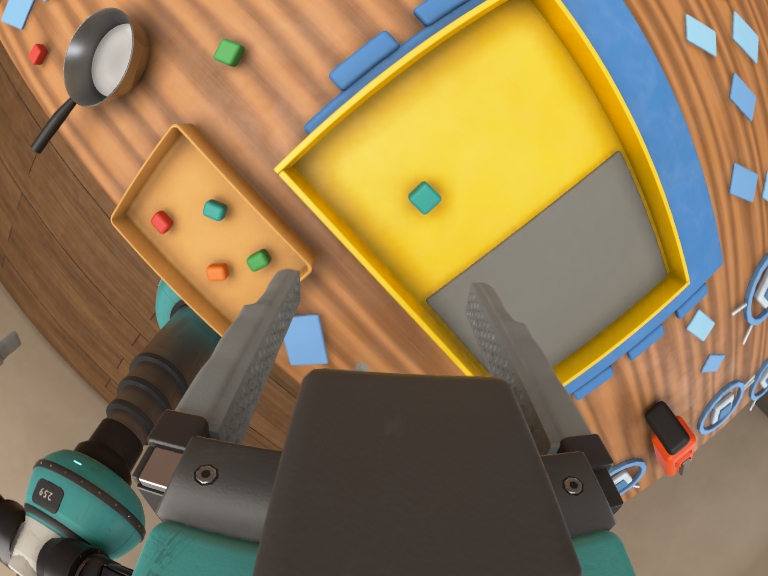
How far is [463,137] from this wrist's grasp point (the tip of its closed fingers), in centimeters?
29.8

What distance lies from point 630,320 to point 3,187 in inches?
98.84

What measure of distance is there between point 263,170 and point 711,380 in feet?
3.581

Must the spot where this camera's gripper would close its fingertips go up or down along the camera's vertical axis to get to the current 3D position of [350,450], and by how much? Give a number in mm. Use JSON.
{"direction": "down", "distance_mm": 16}

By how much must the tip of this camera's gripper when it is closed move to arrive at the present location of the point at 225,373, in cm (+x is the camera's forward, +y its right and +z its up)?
(-7.8, -4.5, -2.2)

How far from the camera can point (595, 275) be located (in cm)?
45.7

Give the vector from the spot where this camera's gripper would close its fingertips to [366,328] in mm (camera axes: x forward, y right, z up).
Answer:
(351, -26, -58)

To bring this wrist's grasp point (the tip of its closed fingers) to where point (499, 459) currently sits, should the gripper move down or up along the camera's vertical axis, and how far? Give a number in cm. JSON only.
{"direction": "down", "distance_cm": 1.8}

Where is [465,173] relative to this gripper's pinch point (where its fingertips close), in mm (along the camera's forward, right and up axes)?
(237, 98, 140)

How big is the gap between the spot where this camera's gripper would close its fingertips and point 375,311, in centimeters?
34.1

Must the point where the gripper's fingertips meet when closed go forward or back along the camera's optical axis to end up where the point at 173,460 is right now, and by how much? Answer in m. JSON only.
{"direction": "back", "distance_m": 0.108}

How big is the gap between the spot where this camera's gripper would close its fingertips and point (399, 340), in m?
0.370

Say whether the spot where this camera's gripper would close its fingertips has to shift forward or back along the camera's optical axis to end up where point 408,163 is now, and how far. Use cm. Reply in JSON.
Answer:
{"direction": "forward", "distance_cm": 23.2}

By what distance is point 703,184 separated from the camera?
0.406 meters

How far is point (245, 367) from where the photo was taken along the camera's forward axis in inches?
3.77

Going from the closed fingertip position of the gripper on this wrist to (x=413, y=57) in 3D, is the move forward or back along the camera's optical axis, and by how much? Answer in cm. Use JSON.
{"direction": "forward", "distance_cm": 14.0}

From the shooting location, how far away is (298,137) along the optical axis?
0.404 meters

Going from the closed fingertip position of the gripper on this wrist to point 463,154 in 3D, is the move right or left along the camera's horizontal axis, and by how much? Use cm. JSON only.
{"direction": "right", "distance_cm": 9.4}

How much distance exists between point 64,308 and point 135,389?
1.393 meters

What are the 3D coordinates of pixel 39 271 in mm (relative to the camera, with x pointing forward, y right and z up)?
(1237, -1802, 86)
